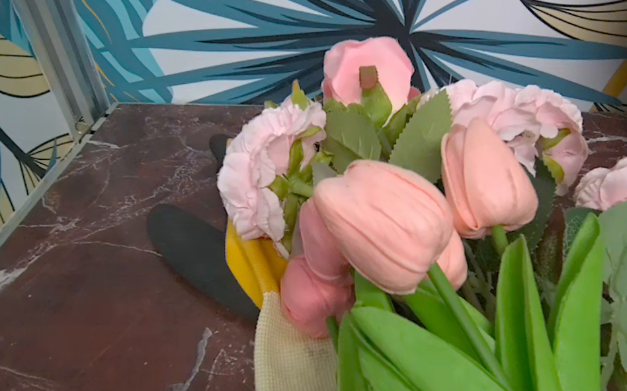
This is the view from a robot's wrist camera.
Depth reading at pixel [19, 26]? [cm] 41.5 cm
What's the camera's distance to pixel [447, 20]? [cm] 40.2 cm
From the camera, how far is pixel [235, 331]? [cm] 23.7 cm
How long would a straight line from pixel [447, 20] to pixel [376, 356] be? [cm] 34.5 cm
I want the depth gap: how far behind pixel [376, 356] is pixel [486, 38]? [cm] 27.4 cm
